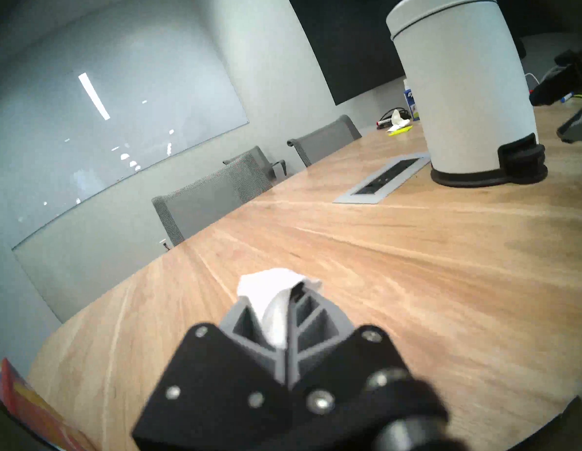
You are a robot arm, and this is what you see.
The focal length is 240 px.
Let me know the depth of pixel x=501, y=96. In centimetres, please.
23.2
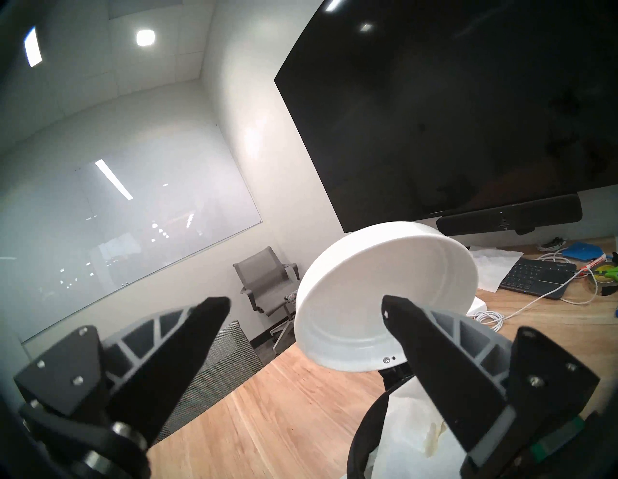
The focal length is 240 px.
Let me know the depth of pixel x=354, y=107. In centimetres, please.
90.1
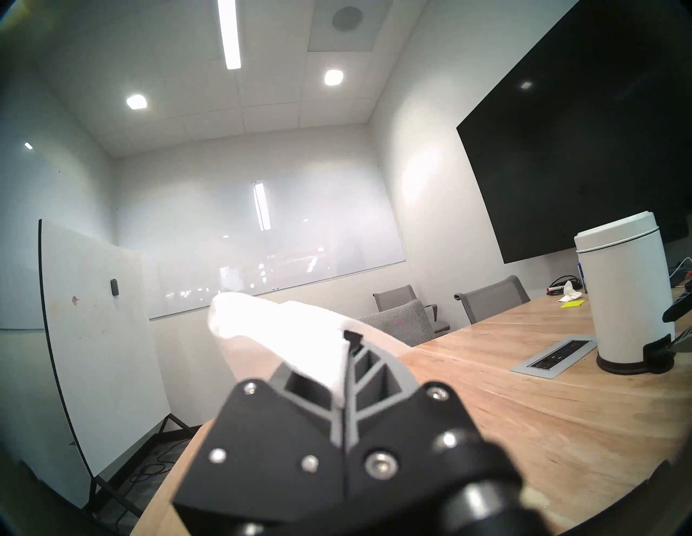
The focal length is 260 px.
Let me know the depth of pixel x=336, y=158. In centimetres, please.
302.3
